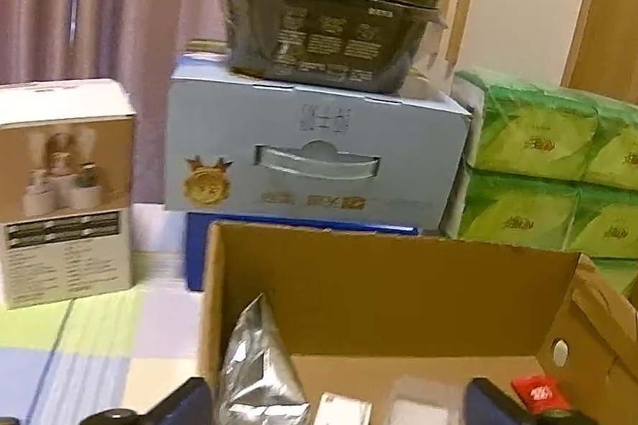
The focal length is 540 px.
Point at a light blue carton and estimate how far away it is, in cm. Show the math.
Pixel: (317, 154)
Opposite edges: (167, 130), (461, 155)
Apparent size = √((461 − 167)² + (155 − 130)²) = 295 px
Physical size ≈ 26.1 cm
Distance = focal length × physical size ÷ apparent size = 540 × 26.1 ÷ 295 = 47.8 cm
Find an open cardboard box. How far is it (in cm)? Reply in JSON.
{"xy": [389, 266], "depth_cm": 42.2}
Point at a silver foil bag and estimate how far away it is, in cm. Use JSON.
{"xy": [259, 381], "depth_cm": 34.7}
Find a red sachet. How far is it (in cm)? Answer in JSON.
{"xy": [540, 392], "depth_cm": 45.0}
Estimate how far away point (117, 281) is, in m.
0.485
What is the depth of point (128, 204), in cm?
44.7
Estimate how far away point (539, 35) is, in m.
0.724
